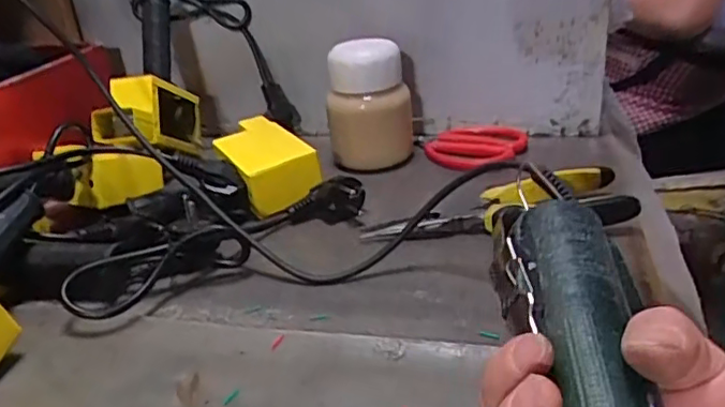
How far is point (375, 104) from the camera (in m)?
0.551
